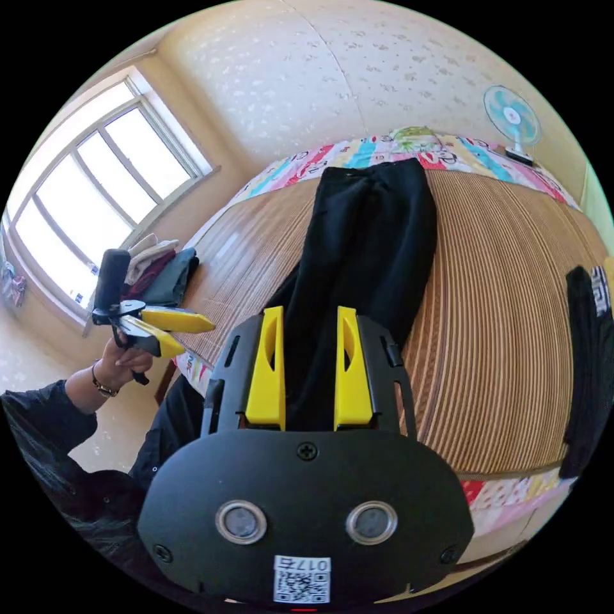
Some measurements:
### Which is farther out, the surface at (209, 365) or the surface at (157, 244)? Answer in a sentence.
It would be the surface at (157, 244).

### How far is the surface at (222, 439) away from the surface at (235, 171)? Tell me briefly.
Close to 82.2 inches.

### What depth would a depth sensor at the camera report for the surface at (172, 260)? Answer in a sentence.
I'd estimate 20.4 inches.

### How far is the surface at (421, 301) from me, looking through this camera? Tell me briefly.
Looks like 8.0 inches.

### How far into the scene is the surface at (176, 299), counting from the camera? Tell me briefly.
18.9 inches.

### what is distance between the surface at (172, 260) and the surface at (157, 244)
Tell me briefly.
approx 3.4 inches

